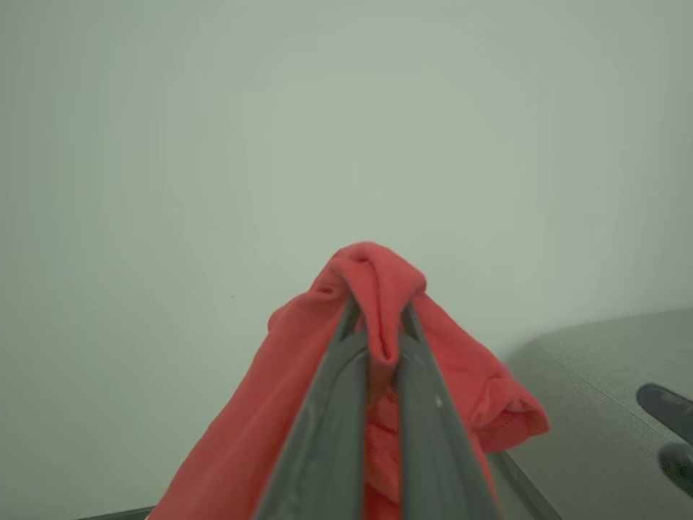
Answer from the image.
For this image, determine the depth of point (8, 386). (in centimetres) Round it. 52
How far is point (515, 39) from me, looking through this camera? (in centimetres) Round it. 49
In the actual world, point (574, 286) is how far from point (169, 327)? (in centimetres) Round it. 75
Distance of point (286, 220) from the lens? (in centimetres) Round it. 52
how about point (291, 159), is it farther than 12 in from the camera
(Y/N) Y
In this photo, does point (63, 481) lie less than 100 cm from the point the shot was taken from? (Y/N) Y
